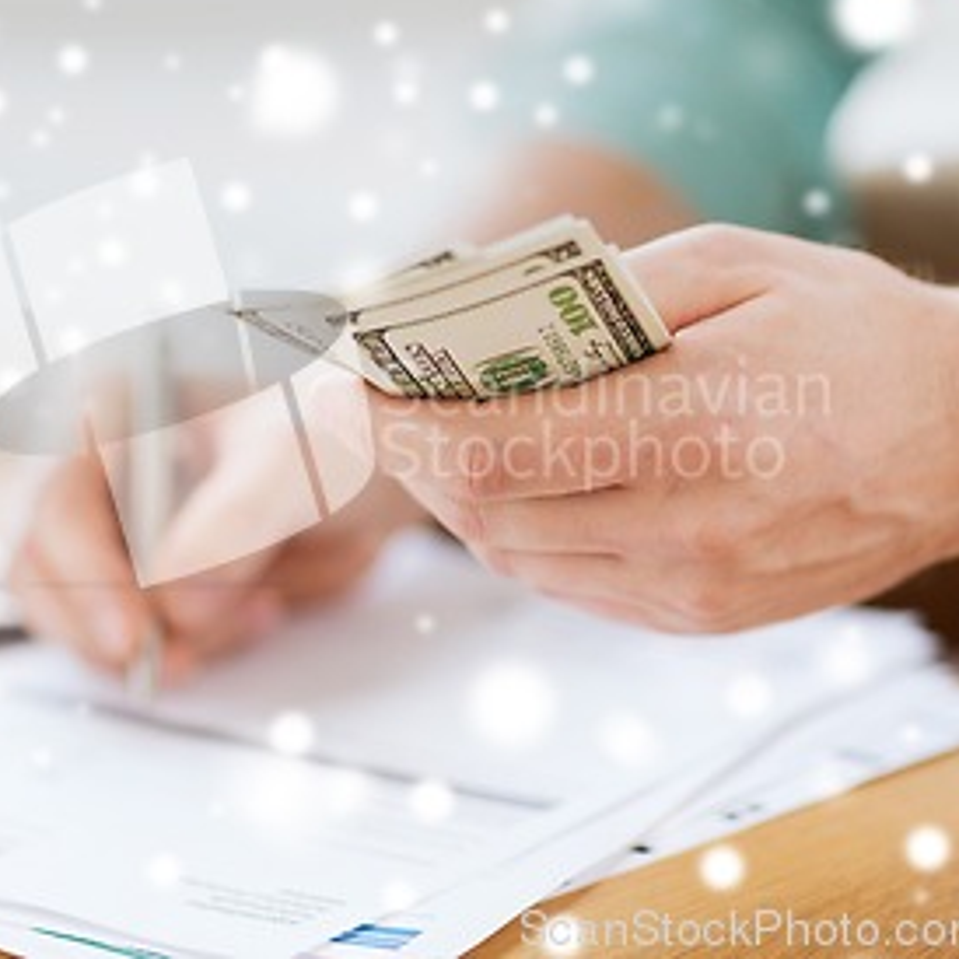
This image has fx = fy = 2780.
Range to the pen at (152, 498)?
776 millimetres

